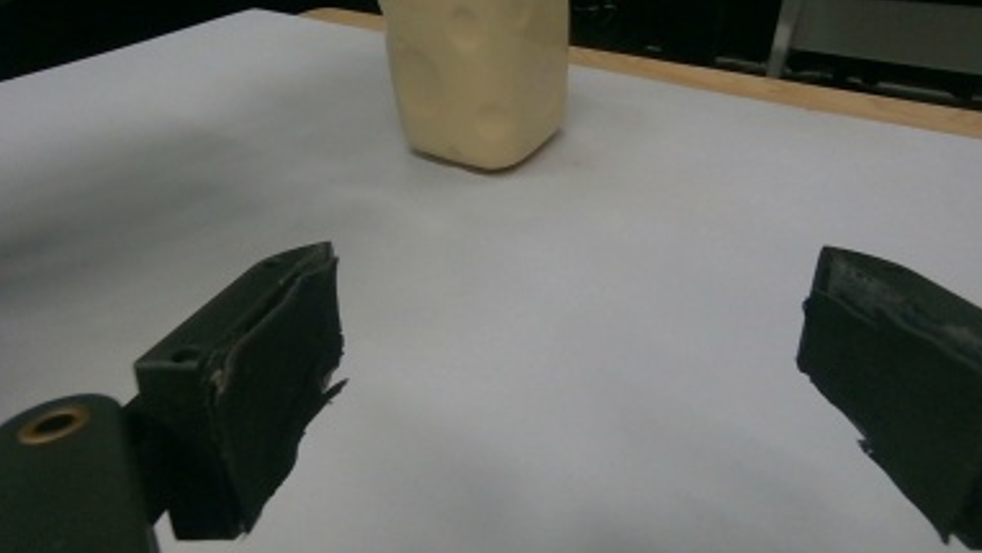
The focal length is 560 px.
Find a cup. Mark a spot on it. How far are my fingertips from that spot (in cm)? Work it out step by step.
Where the fingertips would meet: pixel (557, 276), depth ≈ 11.2 cm
Cup: pixel (474, 11), depth ≈ 25.9 cm
Forward = object depth − fingertip depth = 25.9 − 11.2 = 14.7 cm
Right of the fingertips ≈ -2.7 cm
Down from the fingertips ≈ -11.4 cm
Total distance = √(forward² + right² + down²) = √(14.7² + (-2.7)² + (-11.4)²) = 18.8 cm
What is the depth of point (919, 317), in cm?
6.9
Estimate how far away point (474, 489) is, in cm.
16.8
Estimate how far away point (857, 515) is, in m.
0.156
